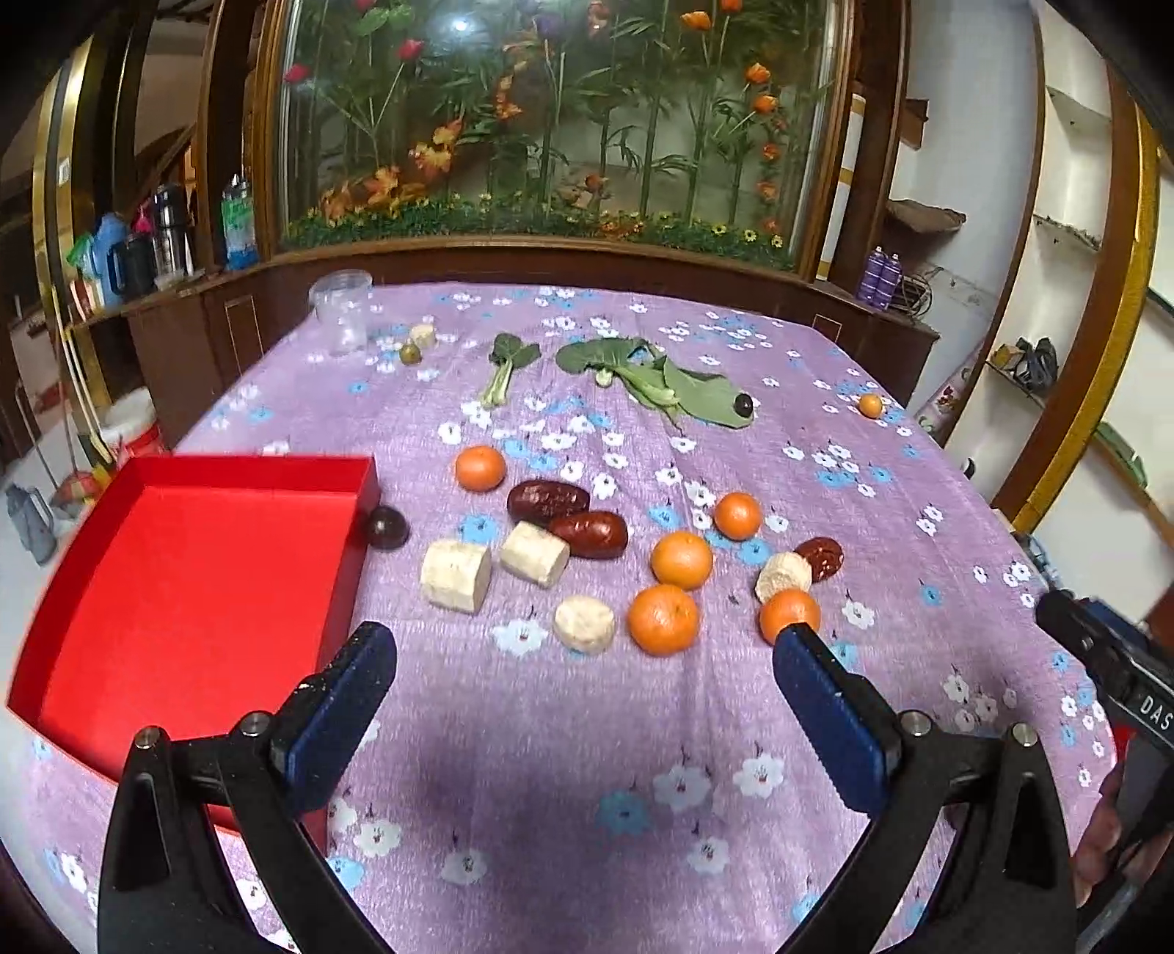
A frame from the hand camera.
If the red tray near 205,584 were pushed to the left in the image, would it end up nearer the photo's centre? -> no
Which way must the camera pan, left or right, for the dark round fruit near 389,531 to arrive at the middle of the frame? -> left
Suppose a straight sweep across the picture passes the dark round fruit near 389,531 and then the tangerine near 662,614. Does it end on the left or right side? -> right
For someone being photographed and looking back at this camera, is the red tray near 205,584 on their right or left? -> right
